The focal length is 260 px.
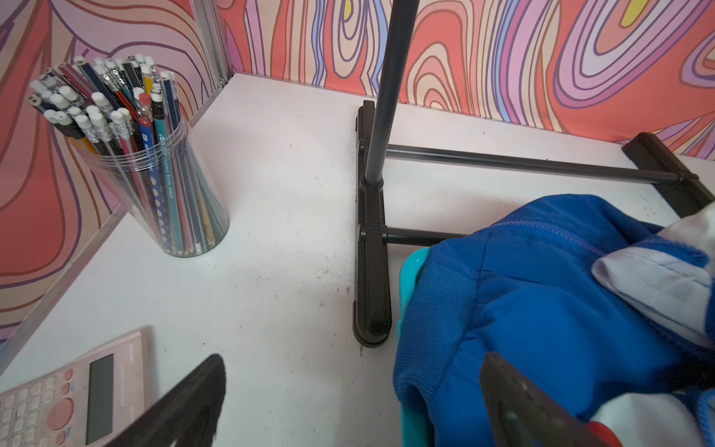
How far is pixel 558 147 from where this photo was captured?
0.545 meters

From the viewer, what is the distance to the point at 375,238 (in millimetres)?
319

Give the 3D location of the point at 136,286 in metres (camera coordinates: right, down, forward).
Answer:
(-0.246, 0.065, 0.288)

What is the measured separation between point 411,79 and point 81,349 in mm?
639

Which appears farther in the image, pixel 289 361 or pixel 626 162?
pixel 626 162

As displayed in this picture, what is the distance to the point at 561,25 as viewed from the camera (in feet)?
1.557

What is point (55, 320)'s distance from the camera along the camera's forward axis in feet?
0.853

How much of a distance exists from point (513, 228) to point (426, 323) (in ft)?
0.338

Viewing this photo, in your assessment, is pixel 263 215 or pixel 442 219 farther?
pixel 442 219

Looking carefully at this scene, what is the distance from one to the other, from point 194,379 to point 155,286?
10.85 inches

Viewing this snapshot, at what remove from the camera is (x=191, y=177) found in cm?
25.9

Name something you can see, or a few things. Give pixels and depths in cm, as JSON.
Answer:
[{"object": "pink calculator", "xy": [55, 409], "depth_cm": 21.6}]

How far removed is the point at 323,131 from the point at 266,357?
0.356 m

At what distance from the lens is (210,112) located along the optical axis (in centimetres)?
46.7

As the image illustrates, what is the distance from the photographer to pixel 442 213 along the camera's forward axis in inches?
15.84

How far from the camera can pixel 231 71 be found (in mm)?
577

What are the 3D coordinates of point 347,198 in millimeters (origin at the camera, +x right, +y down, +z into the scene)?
(-15, -35, 395)

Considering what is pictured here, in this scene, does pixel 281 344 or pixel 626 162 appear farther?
pixel 626 162
